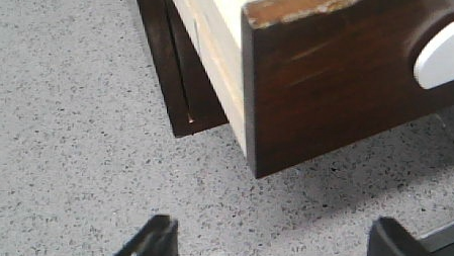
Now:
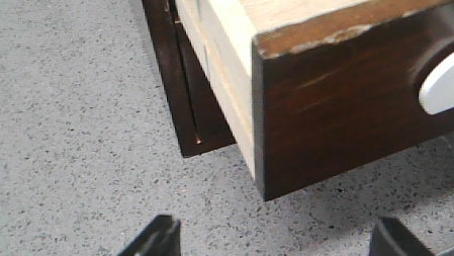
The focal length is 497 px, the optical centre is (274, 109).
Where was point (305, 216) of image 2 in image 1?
[299, 195]
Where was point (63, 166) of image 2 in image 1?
[53, 146]
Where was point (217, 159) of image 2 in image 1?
[210, 139]
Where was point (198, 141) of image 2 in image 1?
[190, 120]
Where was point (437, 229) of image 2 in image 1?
[430, 207]
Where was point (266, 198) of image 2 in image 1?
[258, 175]
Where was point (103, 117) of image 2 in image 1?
[94, 97]
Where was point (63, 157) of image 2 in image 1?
[53, 137]
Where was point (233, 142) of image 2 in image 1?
[225, 121]
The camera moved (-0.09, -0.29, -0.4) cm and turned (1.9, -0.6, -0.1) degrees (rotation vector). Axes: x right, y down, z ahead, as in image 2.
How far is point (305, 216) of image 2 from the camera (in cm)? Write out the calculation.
Same point in image 1: (299, 195)
Lens distortion: small
With the camera's turn undone = (299, 195) rotated by (-1.9, 0.6, 0.1) degrees = (304, 212)
Parallax in y = 212 − 216 = -4 px, too small to triangulate
Depth by eye ≈ 30.7 cm
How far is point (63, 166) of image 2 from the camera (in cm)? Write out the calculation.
Same point in image 1: (53, 146)
Lens distortion: small
With the camera's turn undone = (53, 146) rotated by (-1.9, 0.6, 0.1) degrees = (58, 162)
Parallax in x = 58 − 63 = -5 px, too small to triangulate
Depth by eye ≈ 33.1 cm
